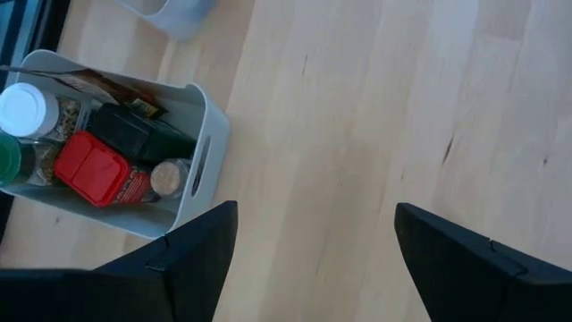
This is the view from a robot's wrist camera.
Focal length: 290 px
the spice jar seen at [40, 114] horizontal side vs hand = Left.
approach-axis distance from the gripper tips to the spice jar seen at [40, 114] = 0.14 m.
